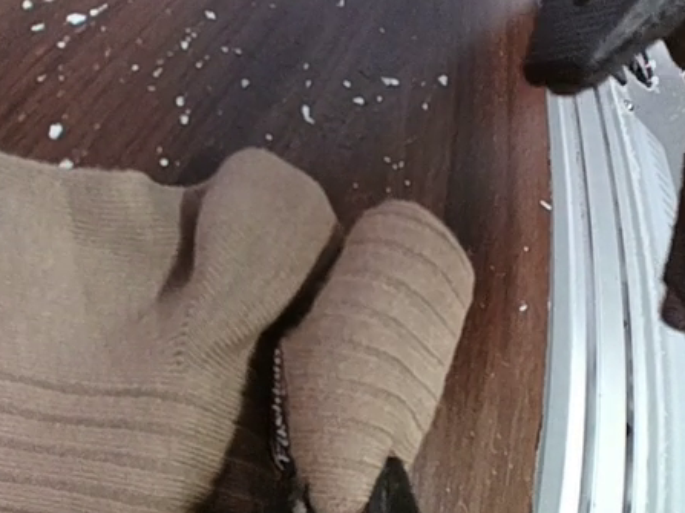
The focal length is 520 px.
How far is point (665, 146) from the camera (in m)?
0.343
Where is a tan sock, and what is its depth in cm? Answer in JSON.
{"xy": [365, 362], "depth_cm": 9.0}
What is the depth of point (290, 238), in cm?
10.6
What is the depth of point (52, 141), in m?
0.108
